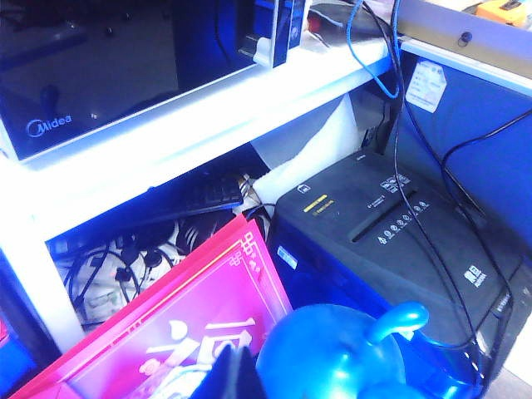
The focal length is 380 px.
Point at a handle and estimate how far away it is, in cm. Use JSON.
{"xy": [409, 316], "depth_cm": 38.1}
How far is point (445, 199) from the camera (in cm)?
77.3
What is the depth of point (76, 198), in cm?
43.1
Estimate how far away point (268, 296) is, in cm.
66.0
